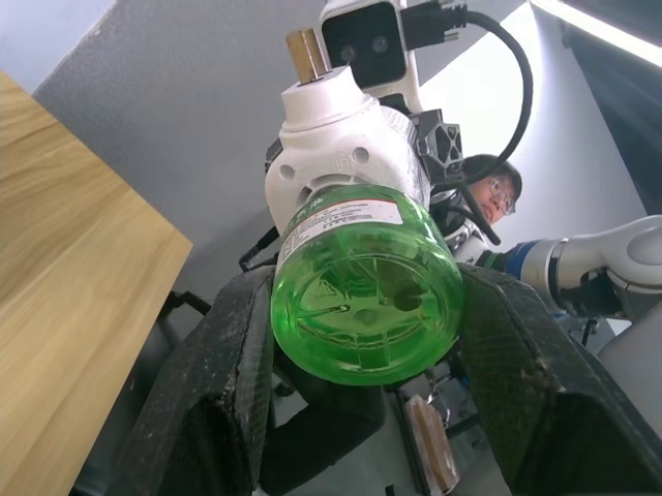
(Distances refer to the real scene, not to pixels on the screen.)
direct distance the point at column 622, row 257–the point at column 36, row 85	81 cm
depth of the point at column 333, row 99	12 cm
the point at column 323, row 133 or the point at column 354, row 264 farther away	the point at column 323, row 133
